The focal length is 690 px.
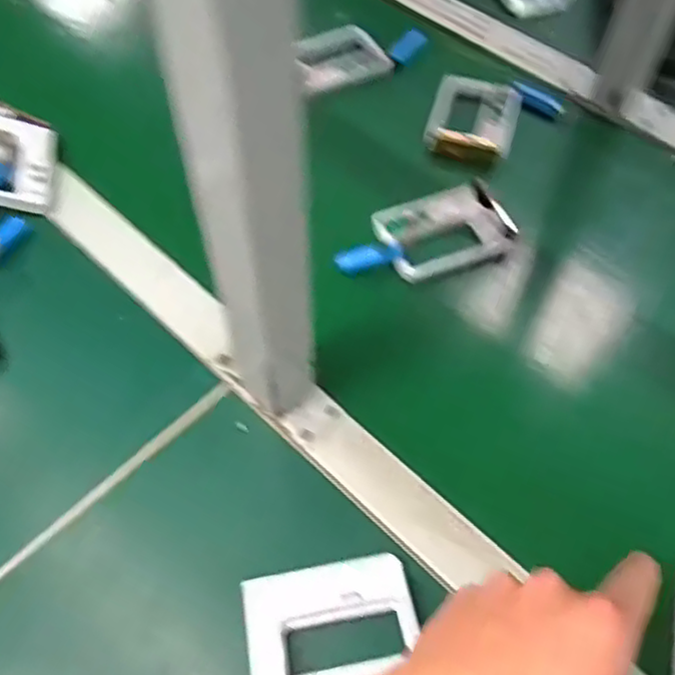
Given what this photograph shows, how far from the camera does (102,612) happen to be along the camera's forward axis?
16.95 inches

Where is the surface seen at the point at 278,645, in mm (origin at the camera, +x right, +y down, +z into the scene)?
(-33, 172, 384)

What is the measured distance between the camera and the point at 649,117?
0.657 metres

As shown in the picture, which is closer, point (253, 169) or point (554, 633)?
point (554, 633)

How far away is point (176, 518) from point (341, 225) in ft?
0.901

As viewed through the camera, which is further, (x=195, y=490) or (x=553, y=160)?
(x=553, y=160)

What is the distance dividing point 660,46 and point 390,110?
0.247m

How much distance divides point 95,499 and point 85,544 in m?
0.028

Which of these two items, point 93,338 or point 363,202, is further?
point 363,202

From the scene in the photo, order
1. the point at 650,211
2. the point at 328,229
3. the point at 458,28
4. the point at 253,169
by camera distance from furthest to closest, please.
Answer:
1. the point at 458,28
2. the point at 650,211
3. the point at 328,229
4. the point at 253,169

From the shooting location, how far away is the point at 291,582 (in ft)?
1.332

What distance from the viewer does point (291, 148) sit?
11.79 inches

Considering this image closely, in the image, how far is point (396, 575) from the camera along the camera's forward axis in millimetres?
410

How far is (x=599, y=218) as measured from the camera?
2.246ft

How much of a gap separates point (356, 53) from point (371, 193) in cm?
17.9

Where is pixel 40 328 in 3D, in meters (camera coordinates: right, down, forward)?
(-0.220, -0.006, 0.511)

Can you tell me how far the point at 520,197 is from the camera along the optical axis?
697mm

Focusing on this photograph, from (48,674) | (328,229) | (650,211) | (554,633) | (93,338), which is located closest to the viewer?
(554,633)

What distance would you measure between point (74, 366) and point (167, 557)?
0.153 m

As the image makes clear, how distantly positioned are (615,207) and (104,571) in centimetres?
55.8

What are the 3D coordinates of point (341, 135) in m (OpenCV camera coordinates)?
(0.003, -0.185, 0.630)

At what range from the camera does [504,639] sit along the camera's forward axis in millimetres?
253

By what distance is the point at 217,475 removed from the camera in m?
0.466
